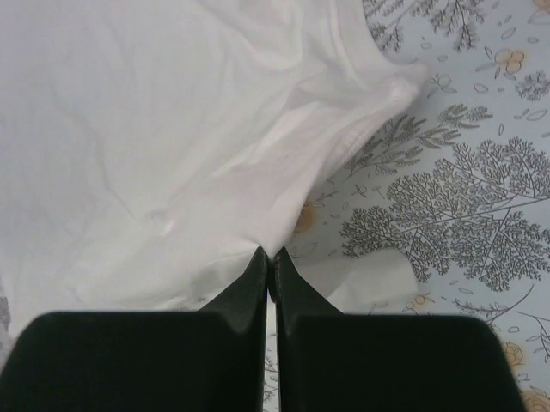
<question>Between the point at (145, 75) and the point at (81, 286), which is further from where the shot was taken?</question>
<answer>point at (81, 286)</answer>
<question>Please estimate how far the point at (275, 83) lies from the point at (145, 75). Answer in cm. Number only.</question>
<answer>16.0</answer>
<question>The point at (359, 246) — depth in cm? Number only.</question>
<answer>27.9</answer>
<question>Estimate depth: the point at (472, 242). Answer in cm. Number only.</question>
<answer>24.2</answer>
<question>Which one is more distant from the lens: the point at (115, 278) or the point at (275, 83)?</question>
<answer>point at (115, 278)</answer>
